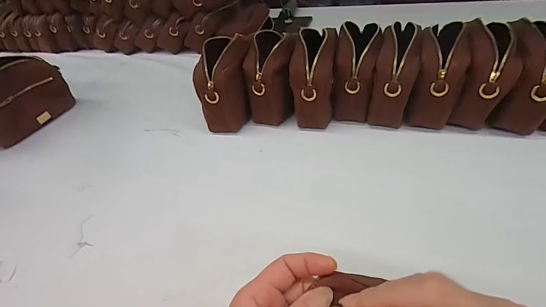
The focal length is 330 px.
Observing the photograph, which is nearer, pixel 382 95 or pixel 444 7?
pixel 382 95

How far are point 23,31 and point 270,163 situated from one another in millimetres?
1088

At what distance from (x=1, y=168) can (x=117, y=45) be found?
0.529 metres

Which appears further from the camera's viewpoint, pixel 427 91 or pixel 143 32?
pixel 143 32

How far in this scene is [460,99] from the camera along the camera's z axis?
20.15 inches

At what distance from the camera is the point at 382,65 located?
511 millimetres

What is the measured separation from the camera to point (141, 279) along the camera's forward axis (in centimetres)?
42.8

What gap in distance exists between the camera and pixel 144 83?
889mm

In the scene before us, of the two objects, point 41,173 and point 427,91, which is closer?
point 427,91

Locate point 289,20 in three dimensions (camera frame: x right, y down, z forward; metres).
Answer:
(0.054, -0.443, 1.107)

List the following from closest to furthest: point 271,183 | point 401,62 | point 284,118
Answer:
point 401,62 < point 271,183 < point 284,118

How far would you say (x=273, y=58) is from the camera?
0.551m

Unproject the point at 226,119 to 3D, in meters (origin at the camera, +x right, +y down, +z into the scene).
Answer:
(-0.083, -0.061, 0.593)

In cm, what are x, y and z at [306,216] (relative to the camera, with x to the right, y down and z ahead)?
(5.5, 10.4, 54.8)

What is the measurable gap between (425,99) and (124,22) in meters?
0.864

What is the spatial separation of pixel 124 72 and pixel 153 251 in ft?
2.200

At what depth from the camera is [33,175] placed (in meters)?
0.663

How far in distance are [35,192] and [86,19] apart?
0.605 meters

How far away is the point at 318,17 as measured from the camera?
113.9 centimetres

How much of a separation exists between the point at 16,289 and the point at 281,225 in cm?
34.5

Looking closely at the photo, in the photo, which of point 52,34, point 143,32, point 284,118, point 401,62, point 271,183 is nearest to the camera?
point 401,62

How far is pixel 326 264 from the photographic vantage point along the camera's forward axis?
0.767ft

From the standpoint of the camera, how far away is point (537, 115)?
18.85 inches
